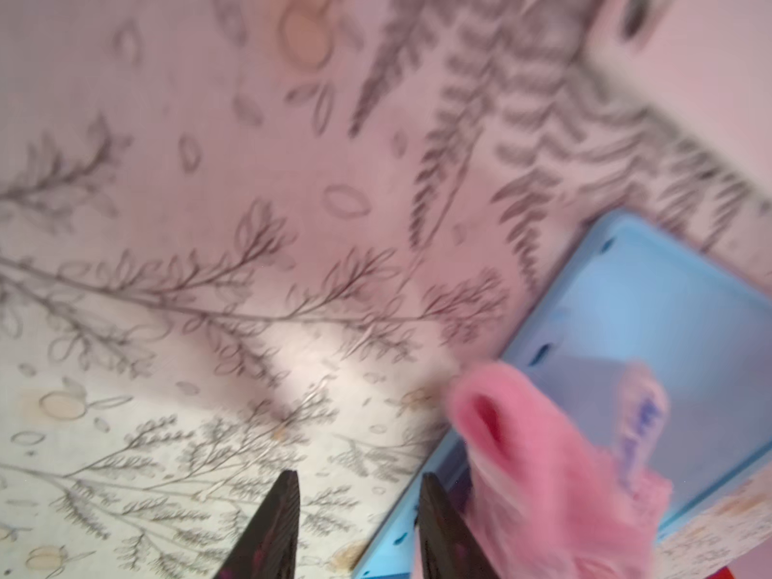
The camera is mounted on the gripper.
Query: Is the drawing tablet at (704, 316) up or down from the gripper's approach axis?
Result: up
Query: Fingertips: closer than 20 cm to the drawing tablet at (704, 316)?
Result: yes
